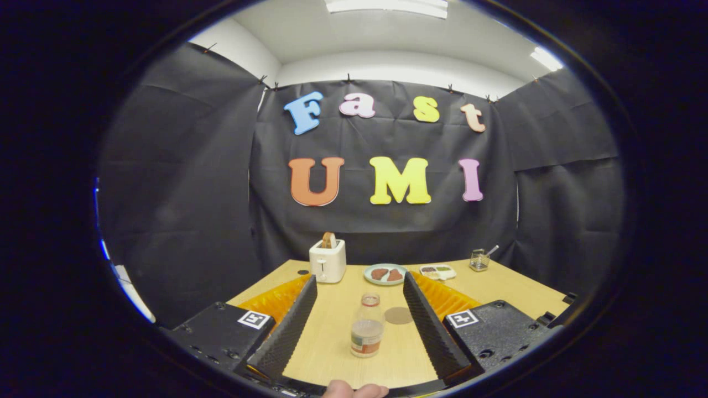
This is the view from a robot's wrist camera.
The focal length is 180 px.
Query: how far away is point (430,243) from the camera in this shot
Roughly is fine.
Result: 96 cm.
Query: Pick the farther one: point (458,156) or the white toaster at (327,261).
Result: Point (458,156).
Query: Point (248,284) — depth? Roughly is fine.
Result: 86 cm.
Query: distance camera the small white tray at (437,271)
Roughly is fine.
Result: 69 cm.
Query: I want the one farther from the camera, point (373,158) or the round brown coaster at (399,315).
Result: Point (373,158).
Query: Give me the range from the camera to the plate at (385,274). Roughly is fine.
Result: 67 cm.
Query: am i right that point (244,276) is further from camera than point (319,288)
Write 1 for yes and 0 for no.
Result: 1
